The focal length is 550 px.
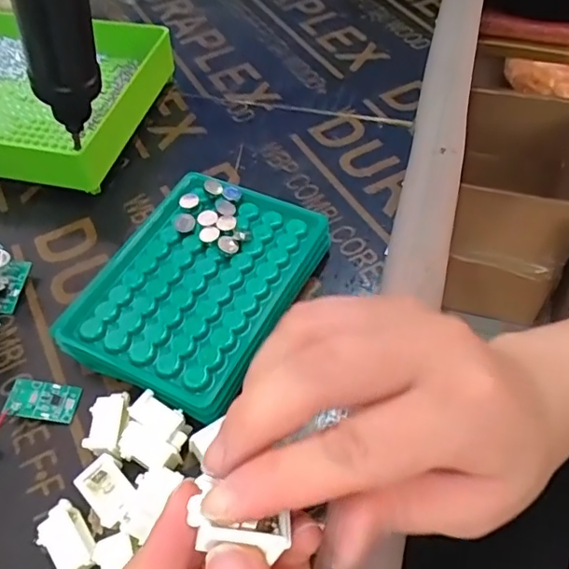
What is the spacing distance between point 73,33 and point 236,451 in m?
0.215

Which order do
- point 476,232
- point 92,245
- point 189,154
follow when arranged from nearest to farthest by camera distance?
point 92,245
point 189,154
point 476,232

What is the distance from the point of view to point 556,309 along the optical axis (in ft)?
3.468

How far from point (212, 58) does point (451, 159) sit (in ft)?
0.712

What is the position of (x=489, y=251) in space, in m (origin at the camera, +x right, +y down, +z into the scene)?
(0.363, -0.059, 0.982)

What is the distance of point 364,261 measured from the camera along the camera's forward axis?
0.321m

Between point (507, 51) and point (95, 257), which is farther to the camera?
point (507, 51)

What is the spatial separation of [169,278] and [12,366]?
0.093 meters

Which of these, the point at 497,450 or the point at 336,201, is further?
the point at 336,201

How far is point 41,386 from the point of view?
27.7 centimetres

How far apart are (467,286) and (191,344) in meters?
0.867

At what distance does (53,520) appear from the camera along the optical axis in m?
0.229

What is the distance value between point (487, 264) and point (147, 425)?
868mm

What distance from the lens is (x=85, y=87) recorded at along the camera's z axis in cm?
28.6

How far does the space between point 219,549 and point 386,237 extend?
0.221 meters

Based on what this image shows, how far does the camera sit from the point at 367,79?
42.1 cm

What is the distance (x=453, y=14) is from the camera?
1.460 ft

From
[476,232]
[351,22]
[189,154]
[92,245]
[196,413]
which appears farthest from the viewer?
[476,232]

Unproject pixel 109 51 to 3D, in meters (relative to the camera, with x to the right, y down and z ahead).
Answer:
(-0.136, -0.182, 0.432)

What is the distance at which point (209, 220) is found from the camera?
31.0 cm

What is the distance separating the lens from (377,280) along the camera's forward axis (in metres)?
0.313

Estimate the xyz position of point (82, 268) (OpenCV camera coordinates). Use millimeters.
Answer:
(-120, -10, 328)

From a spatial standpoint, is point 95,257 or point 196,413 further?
point 95,257
